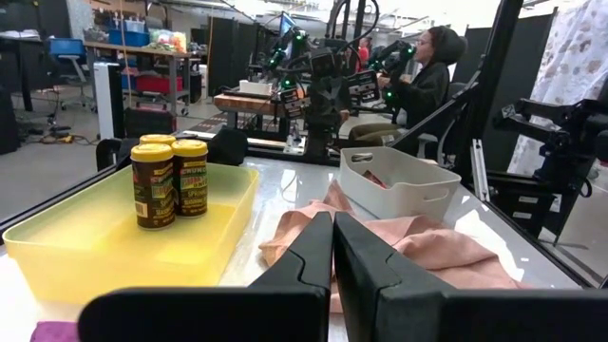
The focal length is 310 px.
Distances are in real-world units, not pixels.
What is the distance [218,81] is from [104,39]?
1389 mm

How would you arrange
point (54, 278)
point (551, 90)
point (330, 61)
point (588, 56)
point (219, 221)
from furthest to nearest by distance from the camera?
point (551, 90)
point (588, 56)
point (330, 61)
point (219, 221)
point (54, 278)

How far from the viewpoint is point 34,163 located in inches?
104.42

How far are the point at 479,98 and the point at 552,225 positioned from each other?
1.356ft

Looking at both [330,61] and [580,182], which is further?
[580,182]

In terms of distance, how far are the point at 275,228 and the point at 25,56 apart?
4579 millimetres

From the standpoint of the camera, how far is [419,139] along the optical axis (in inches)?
31.53

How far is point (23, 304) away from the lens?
285 millimetres

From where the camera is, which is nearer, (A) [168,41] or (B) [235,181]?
(B) [235,181]

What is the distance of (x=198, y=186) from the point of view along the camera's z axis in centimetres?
44.9

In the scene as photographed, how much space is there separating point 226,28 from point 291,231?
4.212 meters

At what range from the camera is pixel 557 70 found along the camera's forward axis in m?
2.007

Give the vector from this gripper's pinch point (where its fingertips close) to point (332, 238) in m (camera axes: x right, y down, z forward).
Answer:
(-0.003, -0.002, -0.026)

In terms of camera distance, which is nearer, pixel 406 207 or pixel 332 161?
pixel 406 207

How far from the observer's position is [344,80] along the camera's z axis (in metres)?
0.573

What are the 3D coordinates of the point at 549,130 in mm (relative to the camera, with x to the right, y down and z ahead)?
(557, -100, 697)

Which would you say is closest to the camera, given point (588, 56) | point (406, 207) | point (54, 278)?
point (54, 278)

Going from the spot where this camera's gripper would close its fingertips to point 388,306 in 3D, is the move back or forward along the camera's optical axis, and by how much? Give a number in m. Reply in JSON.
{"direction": "back", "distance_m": 0.053}

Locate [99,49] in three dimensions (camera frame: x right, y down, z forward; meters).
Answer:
(-2.590, -1.554, 3.810)

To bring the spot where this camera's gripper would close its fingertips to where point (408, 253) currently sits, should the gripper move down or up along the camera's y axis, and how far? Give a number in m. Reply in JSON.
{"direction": "down", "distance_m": 0.081}

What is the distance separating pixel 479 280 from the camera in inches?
15.01

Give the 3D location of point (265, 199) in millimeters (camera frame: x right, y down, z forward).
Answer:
(-73, 45, 555)

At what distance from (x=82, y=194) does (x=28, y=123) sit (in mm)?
4092

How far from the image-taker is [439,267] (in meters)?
0.401

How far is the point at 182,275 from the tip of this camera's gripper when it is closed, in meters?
0.205

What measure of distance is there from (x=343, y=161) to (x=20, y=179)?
289.1 cm

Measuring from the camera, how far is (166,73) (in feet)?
13.519
